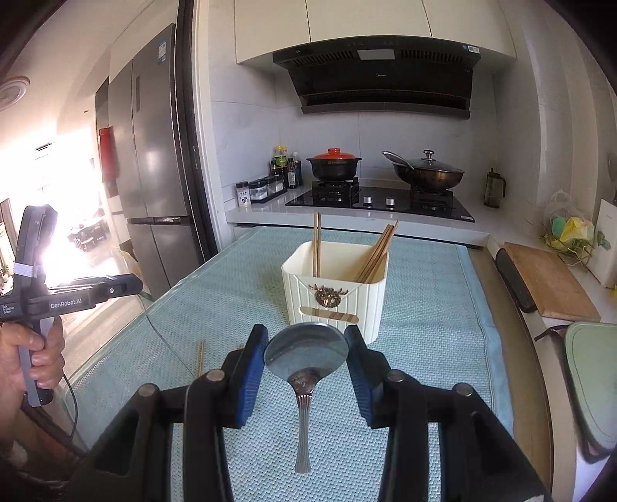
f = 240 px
Along the viewing direction, how far away is the spot at (153, 299)?

Approximately 169.4 centimeters

How far is the spot at (331, 414) away from the spot at (383, 79)?

Approximately 120.5 centimeters

Now determine: the spot at (199, 227) or the spot at (377, 310), which is farther from the camera?

The spot at (199, 227)

Distance of the spot at (128, 268) from the lens?

Approximately 168.5 centimeters

Which of the spot at (288, 464) or the spot at (331, 414) is the shorter distance from the camera?

The spot at (288, 464)

Length of the straight line joining the spot at (288, 464) and the spot at (377, 310)?

Approximately 24.6 centimeters

What depth does the camera see the spot at (383, 79) at?

Approximately 77.8 centimeters

